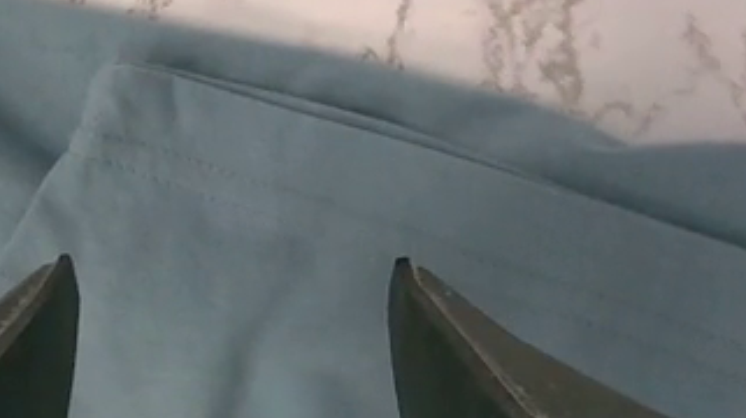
L/R offset to the sleeve hem at (224, 133) from the tips, in millimetres? Answer: About 2 millimetres left.
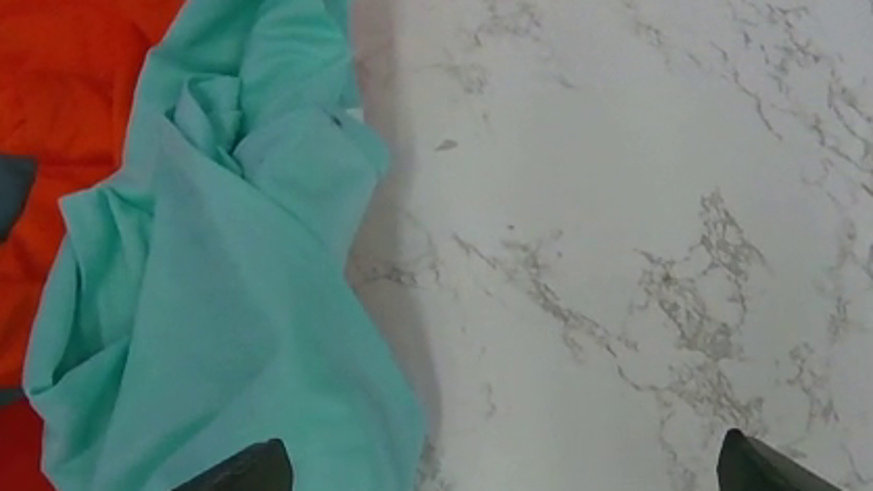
L/R offset to the orange shirt at (28, 84) from the tips, in millimetres? Answer: About 254 millimetres left.
